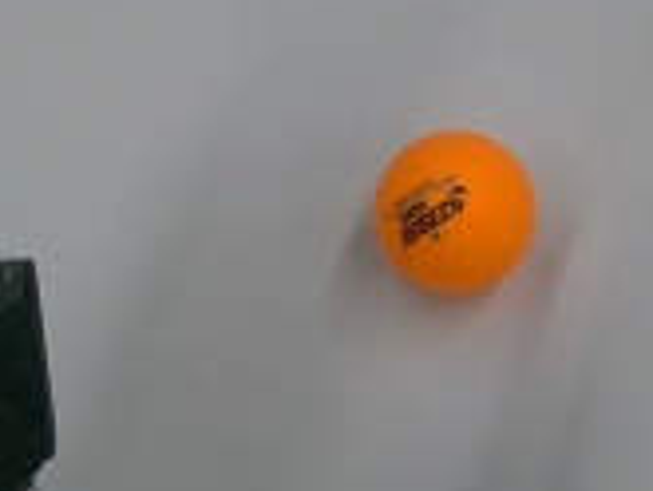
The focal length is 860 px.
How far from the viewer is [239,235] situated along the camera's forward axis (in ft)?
0.829

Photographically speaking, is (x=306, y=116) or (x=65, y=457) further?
(x=306, y=116)

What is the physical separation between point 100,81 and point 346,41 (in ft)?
0.272

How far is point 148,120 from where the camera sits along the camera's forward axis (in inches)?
10.94

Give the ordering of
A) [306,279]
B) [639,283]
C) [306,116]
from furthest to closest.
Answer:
[306,116] > [306,279] > [639,283]

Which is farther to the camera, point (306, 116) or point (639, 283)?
point (306, 116)

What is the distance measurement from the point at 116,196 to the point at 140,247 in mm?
21

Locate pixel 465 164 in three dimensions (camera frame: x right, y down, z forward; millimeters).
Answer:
(33, -19, 199)

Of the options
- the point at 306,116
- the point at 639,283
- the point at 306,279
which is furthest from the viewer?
the point at 306,116

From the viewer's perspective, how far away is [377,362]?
0.227 metres

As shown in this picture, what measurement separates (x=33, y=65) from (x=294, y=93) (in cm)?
9.6

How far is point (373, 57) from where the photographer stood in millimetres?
267

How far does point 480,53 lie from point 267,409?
123mm

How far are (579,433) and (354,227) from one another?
0.083 metres

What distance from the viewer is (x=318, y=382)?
9.01 inches

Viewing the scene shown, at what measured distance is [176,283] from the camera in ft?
0.825

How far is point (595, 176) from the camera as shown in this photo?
23.3 centimetres

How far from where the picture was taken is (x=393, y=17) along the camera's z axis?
0.271 meters

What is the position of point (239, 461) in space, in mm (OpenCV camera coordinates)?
(-22, 56, 225)

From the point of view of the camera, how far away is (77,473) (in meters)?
0.235

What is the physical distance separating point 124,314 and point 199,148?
0.056m

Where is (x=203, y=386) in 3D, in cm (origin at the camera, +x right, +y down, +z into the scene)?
(-3.3, 3.8, 23.6)
